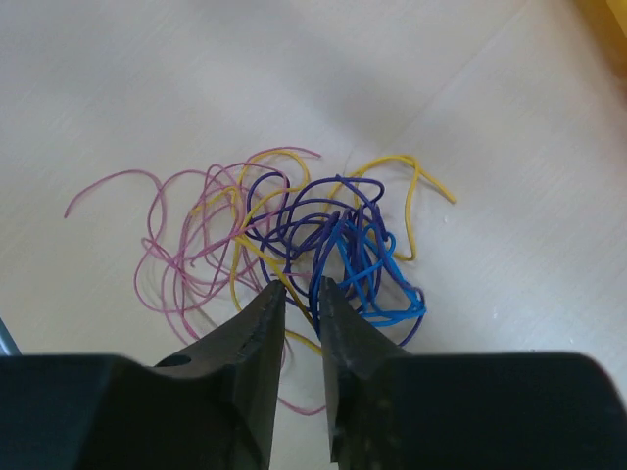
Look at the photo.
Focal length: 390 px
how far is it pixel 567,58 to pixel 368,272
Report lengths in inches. 5.6 inches
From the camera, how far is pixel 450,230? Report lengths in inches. 7.3 inches
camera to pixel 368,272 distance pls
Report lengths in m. 0.177 meters
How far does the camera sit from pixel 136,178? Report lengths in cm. 23.5 centimeters
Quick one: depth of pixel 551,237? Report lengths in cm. 17.3 centimeters
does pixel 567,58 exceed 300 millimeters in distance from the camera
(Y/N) N
